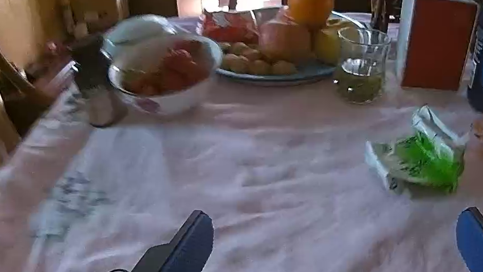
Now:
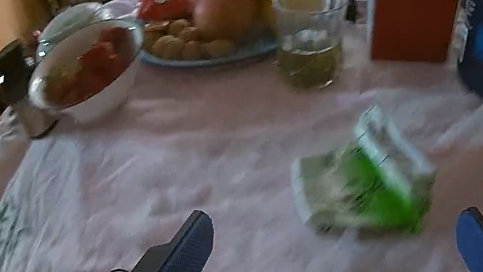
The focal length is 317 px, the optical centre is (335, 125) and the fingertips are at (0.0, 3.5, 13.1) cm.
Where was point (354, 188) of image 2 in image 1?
[407, 164]
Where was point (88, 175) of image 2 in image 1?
[173, 156]
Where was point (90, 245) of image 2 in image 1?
[183, 210]
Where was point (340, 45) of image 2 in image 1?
[384, 72]
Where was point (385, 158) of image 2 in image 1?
[435, 137]
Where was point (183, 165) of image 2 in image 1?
[267, 150]
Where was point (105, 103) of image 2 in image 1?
[184, 101]
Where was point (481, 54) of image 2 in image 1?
out of view
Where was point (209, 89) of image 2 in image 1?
[277, 98]
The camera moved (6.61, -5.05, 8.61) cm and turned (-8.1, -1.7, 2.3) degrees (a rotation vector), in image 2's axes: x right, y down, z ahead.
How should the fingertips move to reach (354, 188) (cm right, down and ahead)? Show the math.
In image 1: (407, 164)
Lens distortion: small
Corrected for the turn = (407, 164) rotated by (8.1, 1.7, -2.3) degrees = (417, 116)
Parallax in y = 116 - 188 = -72 px
Pixels from centre = 116 - 125 = -9 px
Depth = (focal length × move down - pixels from centre × move ahead) / parallax = (317 × (-5.05) - (-9) × 8.61) / (-72) = (-1600.85 - (-77.49)) / (-72) = -1523.36 / (-72) = 21.2 cm
Right of the camera = (x - centre x) × depth / focal length = (354 - 335) × 21.2 / 317 = 1.3 cm
Down from the camera = (y - centre y) × depth / focal length = (188 - 125) × 21.2 / 317 = 4.2 cm
Offset = (right, down, depth) - fingertips = (1.3, 4.2, 21.2) - (0.0, 3.5, 13.1) = (1.3, 0.7, 8.1) cm
Between the fingers? no
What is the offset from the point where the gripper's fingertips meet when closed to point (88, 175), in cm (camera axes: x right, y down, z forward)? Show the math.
In image 1: (173, 156)
Lens distortion: too large to triangulate
Depth by eye ≈ 22.6 cm
Right of the camera ≈ -23.0 cm
Down from the camera ≈ 4.7 cm
Offset = (right, down, depth) - fingertips = (-23.0, 4.7, 22.6) - (0.0, 3.5, 13.1) = (-23.0, 1.2, 9.5) cm
Between the fingers? no
